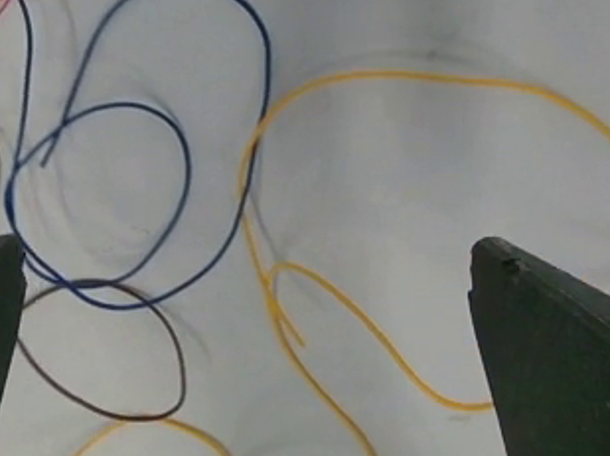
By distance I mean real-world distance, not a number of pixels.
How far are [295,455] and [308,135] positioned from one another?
5.11 inches

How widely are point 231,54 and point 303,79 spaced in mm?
28

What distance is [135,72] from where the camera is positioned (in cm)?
28.3

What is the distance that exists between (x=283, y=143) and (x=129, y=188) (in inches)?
2.55

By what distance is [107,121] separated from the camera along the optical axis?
291 millimetres

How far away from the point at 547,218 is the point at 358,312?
0.076 m

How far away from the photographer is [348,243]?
0.938 ft

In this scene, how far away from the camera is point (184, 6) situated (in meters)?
0.272

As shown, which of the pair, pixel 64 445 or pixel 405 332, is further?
pixel 64 445

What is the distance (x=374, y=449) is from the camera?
1.013 feet

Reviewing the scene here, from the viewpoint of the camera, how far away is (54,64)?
0.288 meters

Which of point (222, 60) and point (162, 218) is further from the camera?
point (162, 218)

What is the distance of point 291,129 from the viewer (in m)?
0.278

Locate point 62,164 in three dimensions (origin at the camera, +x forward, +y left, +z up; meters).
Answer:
(0.299, 0.096, 0.025)

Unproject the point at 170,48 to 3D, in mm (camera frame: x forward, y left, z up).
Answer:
(277, 49, 66)

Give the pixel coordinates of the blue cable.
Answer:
(269, 68)

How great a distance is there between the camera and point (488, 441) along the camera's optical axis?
298mm

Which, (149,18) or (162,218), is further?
(162,218)
